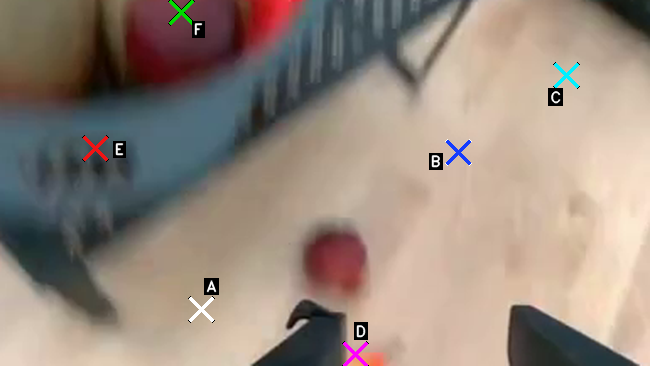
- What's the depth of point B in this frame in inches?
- 17.8 in.
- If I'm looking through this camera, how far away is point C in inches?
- 19.9 in or so.
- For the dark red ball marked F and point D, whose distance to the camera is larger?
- point D
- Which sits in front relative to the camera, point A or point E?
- Point E, I think.
